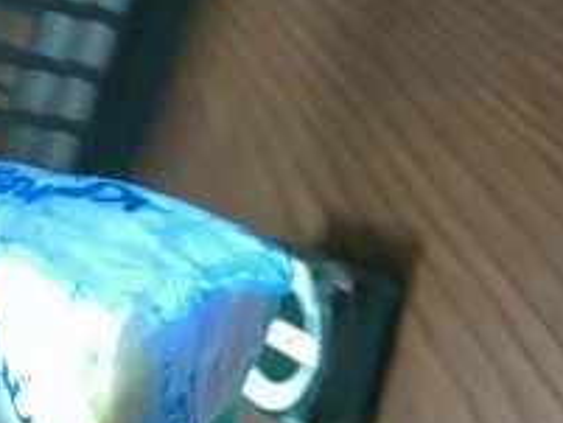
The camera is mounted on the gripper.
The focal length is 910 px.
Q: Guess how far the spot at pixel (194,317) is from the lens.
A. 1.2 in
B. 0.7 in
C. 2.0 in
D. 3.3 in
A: D. 3.3 in
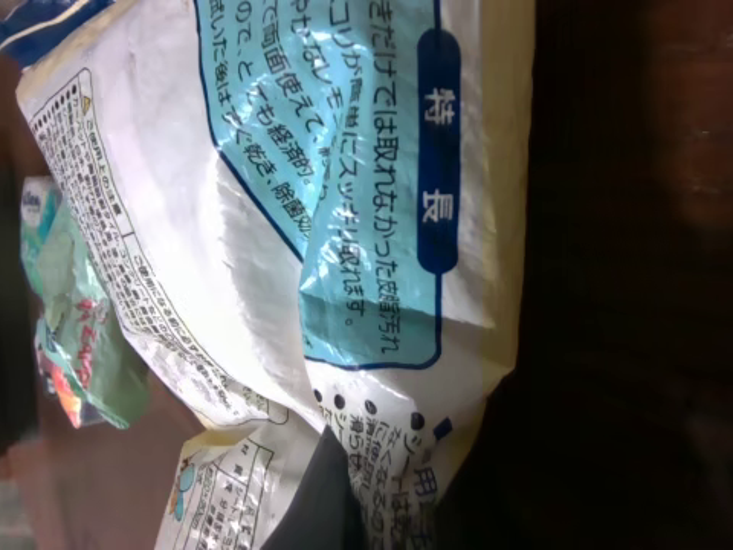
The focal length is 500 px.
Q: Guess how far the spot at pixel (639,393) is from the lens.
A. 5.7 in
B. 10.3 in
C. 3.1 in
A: C. 3.1 in
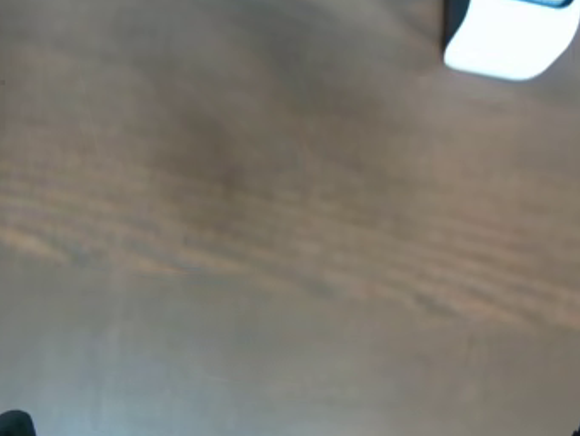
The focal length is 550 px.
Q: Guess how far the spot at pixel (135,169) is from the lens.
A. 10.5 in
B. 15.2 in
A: B. 15.2 in
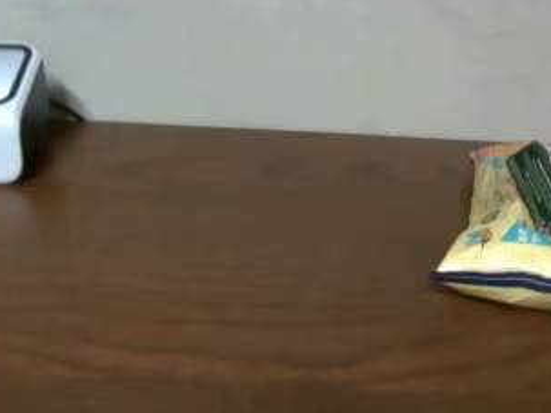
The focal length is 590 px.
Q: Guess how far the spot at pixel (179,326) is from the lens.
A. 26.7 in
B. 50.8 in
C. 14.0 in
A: C. 14.0 in
